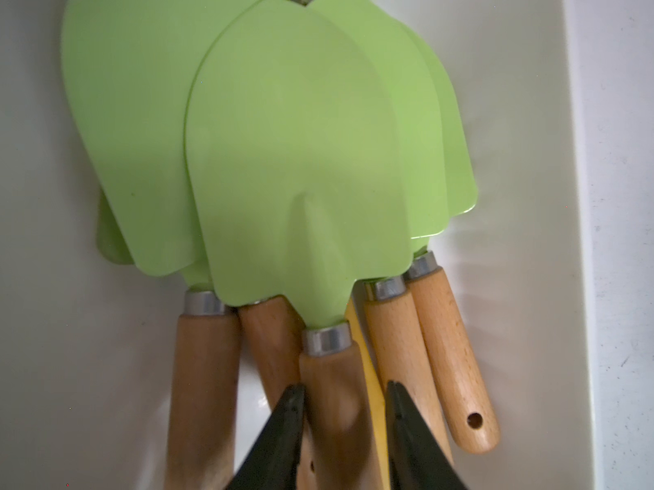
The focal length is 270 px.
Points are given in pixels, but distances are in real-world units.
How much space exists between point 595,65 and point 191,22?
0.236 m

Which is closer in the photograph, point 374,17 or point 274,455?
point 274,455

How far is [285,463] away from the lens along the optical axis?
68mm

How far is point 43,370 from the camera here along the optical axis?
108 millimetres

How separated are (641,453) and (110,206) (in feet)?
1.175

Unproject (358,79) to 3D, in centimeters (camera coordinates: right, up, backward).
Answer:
(1.1, 5.4, -9.4)

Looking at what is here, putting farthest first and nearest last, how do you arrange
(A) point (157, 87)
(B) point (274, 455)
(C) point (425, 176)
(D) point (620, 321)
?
(D) point (620, 321), (C) point (425, 176), (A) point (157, 87), (B) point (274, 455)

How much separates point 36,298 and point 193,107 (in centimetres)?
8.8

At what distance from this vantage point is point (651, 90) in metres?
0.178

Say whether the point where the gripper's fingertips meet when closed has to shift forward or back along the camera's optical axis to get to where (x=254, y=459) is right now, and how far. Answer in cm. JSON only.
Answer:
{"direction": "back", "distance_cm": 3.1}

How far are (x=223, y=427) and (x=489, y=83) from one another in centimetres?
15.8

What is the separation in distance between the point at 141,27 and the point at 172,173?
0.039 m

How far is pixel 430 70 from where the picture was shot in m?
0.106

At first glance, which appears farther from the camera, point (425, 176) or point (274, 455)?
point (425, 176)

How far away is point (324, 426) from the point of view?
0.282 ft

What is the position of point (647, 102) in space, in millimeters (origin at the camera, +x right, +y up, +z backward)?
(228, 95, -177)

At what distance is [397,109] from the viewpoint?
0.336 ft

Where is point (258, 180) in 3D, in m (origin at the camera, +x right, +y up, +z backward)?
(-0.022, 0.020, -0.092)

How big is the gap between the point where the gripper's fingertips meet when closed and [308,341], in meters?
0.024

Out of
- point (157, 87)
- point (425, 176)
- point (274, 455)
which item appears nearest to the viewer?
point (274, 455)

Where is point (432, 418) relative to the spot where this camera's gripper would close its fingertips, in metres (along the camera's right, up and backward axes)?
(0.036, -0.017, -0.014)

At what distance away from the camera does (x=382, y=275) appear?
97mm

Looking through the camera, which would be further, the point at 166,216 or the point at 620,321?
the point at 620,321

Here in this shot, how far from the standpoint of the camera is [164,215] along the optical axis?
0.304 ft

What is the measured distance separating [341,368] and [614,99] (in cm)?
24.5

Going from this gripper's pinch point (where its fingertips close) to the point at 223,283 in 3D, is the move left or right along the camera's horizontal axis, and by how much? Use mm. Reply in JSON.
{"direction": "left", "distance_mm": 41}

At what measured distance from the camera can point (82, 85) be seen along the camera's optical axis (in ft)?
0.269
